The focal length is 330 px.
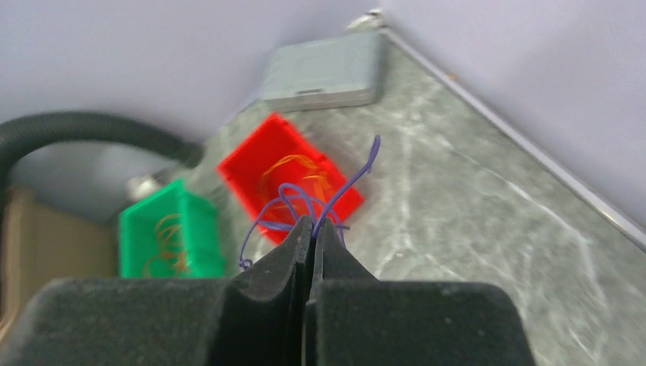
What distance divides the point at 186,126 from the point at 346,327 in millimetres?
641

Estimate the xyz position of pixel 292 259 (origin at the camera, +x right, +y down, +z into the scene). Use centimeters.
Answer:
(-1.0, 2.2, 9.2)

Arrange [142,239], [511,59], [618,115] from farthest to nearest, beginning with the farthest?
[142,239] > [511,59] > [618,115]

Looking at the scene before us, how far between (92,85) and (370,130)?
16.43 inches

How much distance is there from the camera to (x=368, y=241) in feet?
1.414

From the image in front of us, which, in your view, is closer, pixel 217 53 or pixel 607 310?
pixel 607 310

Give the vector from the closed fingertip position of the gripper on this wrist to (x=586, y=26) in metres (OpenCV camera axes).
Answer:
(0.216, -0.146, 0.118)

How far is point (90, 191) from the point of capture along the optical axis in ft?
1.951

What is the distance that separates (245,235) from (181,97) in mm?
264

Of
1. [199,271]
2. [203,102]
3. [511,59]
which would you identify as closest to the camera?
[511,59]

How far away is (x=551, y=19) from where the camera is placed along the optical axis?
29.2cm

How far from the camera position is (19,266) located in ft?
1.341

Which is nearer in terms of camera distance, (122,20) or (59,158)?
(122,20)

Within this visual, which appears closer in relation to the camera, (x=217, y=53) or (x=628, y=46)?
(x=628, y=46)

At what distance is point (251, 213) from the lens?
42.2cm

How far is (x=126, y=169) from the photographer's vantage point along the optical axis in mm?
600

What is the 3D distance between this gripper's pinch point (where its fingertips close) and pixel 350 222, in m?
0.306

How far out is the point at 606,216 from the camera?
0.347 m

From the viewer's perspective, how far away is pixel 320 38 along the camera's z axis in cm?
60.5

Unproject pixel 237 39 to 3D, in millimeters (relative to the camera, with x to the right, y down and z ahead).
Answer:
(-150, -232, 537)

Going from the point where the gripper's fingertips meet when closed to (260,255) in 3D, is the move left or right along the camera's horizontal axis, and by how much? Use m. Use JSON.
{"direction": "left", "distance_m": 0.095}

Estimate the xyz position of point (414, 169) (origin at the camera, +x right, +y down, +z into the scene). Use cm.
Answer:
(11.5, -1.6, 44.8)

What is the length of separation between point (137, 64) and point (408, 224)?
45.8cm

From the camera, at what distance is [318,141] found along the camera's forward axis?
52.8cm

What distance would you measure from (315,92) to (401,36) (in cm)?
19.9

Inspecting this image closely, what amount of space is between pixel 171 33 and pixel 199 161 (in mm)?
220

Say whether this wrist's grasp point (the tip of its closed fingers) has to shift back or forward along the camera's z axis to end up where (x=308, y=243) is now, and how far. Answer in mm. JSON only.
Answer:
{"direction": "back", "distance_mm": 43}
